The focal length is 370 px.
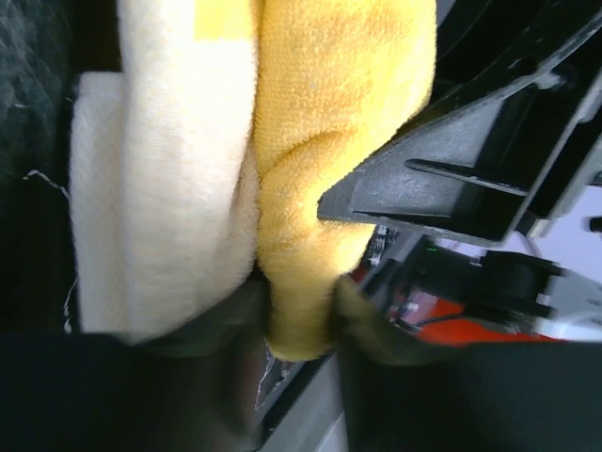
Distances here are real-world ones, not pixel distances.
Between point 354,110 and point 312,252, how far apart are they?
45 millimetres

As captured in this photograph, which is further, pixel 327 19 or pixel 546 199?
pixel 546 199

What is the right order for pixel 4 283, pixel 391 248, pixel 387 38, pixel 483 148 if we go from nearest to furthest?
1. pixel 4 283
2. pixel 387 38
3. pixel 483 148
4. pixel 391 248

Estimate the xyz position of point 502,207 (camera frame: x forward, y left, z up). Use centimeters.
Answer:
(13.7, -7.5, 0.8)

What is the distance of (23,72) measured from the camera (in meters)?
0.07

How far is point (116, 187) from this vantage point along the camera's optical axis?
0.09 m

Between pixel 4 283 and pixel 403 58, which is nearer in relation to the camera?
pixel 4 283

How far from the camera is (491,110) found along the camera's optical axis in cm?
12.5

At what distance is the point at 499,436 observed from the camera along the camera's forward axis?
0.095ft

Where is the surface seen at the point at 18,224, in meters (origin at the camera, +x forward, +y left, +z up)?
(0.079, 0.062, 0.001)

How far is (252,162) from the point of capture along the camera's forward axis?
115 millimetres

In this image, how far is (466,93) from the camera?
0.388ft

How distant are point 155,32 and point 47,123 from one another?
0.03 meters

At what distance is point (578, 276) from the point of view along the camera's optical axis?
0.37 m

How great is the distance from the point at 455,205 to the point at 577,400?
11.6cm

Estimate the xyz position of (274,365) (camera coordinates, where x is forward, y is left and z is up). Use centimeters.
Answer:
(22.1, 1.7, -8.2)

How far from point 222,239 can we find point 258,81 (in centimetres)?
4.7

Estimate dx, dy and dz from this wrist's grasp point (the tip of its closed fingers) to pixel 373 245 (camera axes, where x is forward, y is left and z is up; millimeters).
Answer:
(165, -63, 6)

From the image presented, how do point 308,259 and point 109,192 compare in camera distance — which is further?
point 308,259

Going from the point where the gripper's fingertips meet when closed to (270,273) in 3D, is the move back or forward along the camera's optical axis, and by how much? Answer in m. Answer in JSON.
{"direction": "back", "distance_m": 0.029}

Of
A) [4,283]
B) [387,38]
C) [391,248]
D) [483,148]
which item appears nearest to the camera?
[4,283]

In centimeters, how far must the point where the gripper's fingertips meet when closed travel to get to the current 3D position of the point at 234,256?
4.0

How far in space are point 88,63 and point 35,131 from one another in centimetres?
1.9

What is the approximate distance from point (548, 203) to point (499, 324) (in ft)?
0.94

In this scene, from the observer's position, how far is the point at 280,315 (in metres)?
0.12

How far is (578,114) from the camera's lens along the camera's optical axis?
12.0 centimetres

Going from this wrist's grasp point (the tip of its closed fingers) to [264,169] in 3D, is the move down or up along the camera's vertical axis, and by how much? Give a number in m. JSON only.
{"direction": "up", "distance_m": 0.038}
